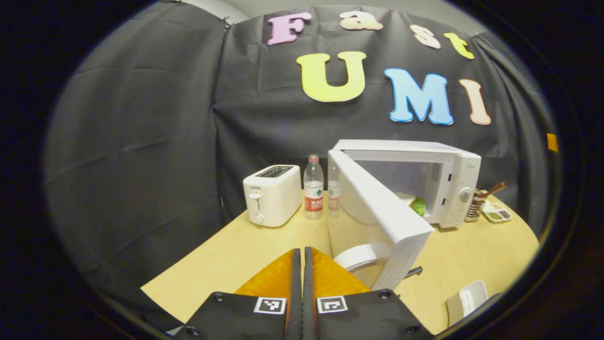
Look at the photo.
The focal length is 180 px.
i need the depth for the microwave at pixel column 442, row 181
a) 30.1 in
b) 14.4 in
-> b
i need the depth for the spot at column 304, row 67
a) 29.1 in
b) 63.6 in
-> a
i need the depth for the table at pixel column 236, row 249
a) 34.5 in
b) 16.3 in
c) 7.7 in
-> b
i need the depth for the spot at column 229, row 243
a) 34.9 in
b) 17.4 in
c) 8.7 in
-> b
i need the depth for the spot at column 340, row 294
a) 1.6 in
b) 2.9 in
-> b
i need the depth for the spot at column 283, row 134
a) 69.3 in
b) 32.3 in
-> b
